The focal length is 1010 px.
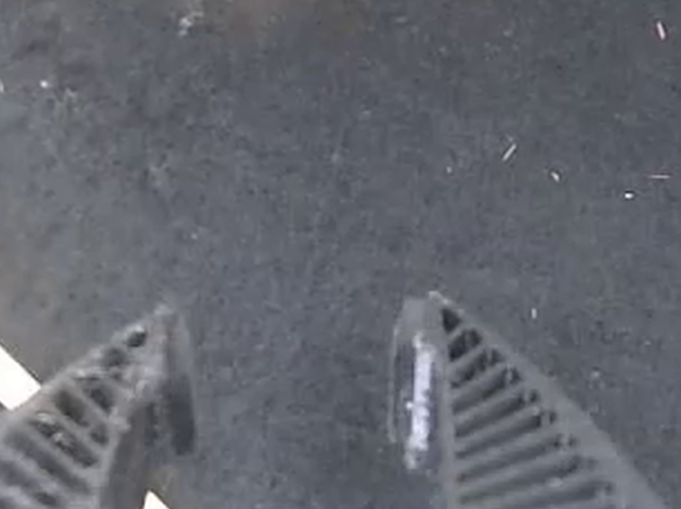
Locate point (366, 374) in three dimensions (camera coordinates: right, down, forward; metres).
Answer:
(0.002, 0.012, 0.098)

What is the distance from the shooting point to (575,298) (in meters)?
0.105

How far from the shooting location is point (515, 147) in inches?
4.24

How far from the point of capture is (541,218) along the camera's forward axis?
0.106 metres

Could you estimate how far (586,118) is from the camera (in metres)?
0.110

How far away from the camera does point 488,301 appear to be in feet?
0.338

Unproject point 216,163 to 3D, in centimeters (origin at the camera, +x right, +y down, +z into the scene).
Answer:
(-1.2, -0.9, 10.0)

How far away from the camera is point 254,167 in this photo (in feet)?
0.332

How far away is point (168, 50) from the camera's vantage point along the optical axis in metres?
0.102

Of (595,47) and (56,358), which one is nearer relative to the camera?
(56,358)

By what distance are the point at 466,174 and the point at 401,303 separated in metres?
0.016

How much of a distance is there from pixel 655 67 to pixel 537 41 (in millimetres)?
14

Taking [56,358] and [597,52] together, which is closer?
[56,358]

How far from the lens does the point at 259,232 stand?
10.0 cm

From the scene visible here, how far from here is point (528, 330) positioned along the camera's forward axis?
10.3 cm

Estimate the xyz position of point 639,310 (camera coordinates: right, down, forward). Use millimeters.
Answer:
(31, 6, 106)

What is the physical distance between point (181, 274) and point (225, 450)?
0.056 ft

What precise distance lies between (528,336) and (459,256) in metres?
0.010

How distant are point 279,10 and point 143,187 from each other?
0.025 metres
